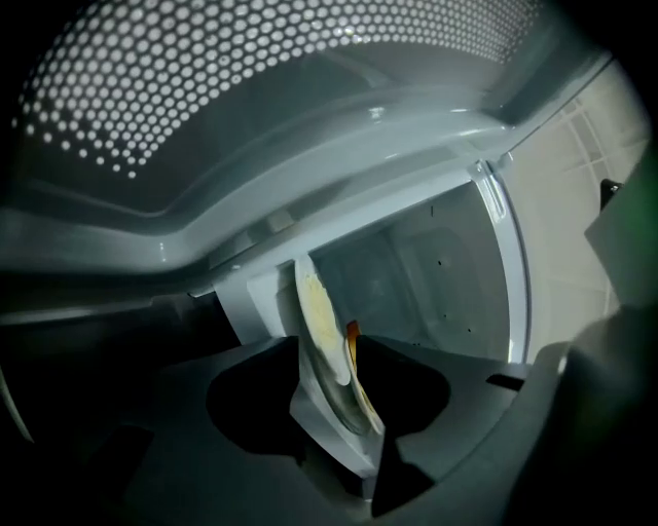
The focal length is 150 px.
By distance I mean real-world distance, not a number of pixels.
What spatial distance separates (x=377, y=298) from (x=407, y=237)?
0.167m

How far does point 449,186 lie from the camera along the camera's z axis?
7.9 cm

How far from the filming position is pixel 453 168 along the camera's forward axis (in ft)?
0.236

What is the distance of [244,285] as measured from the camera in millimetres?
89

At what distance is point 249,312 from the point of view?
90 millimetres

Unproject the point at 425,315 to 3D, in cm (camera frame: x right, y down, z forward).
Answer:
(21.0, 11.3, 29.6)

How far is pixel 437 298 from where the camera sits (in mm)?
225

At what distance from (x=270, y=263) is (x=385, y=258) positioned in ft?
0.967

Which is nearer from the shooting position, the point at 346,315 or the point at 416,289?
the point at 416,289

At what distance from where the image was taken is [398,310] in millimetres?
345

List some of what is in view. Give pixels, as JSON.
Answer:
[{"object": "white plate", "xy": [322, 321]}]

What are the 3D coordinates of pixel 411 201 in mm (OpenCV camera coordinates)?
(49, -36, 81)

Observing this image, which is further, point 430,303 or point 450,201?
point 430,303

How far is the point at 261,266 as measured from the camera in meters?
0.089

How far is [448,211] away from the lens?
0.390 ft

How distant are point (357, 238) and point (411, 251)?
11.8cm

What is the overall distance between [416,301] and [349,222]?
31.6 cm

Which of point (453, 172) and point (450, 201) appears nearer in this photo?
point (453, 172)
